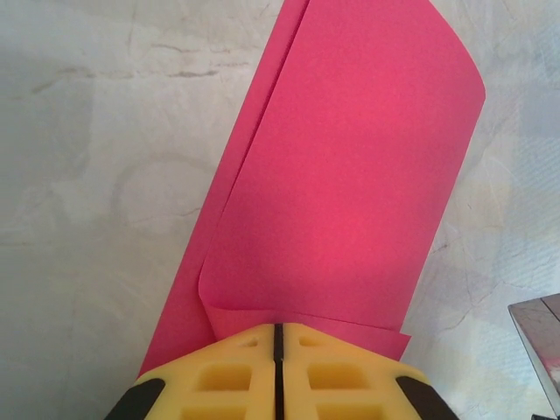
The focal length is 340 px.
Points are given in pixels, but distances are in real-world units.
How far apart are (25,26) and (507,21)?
171 mm

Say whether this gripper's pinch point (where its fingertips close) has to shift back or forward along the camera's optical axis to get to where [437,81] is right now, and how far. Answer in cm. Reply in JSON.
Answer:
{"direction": "forward", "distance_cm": 2.4}

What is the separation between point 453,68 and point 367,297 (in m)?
0.087

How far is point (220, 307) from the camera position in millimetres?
82

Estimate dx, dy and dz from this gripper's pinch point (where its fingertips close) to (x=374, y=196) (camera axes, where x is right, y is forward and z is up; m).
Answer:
(0.031, 0.015, 0.040)

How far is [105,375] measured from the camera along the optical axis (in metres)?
0.068

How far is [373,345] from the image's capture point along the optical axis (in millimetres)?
124

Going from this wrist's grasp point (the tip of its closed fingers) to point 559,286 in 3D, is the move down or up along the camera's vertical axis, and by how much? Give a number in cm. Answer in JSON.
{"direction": "down", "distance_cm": 3.0}

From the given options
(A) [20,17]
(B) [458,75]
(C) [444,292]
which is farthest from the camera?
(C) [444,292]

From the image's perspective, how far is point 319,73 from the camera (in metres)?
0.086

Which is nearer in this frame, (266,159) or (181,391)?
(181,391)

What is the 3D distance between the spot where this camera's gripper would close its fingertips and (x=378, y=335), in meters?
0.050

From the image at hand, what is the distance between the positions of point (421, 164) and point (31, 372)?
0.395 feet

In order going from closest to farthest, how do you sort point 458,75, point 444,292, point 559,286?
point 458,75 → point 444,292 → point 559,286

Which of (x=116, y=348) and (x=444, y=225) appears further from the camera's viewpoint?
(x=444, y=225)

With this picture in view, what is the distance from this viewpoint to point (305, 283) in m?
0.097

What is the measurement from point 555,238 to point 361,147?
0.801 feet

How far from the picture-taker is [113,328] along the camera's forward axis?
0.067 meters

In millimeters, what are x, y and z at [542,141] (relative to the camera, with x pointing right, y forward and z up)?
(156, 197, 41)

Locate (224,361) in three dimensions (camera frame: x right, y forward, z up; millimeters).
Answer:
(-10, 69, -30)

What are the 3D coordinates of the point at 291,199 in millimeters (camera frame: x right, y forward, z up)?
(4, 88, 3)

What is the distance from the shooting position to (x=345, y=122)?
0.310ft

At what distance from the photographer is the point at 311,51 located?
0.273ft

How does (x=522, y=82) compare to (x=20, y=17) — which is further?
(x=522, y=82)

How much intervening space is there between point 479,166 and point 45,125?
0.534ft

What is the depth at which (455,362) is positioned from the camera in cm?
18.1

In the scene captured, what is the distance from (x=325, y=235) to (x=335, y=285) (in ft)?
0.058
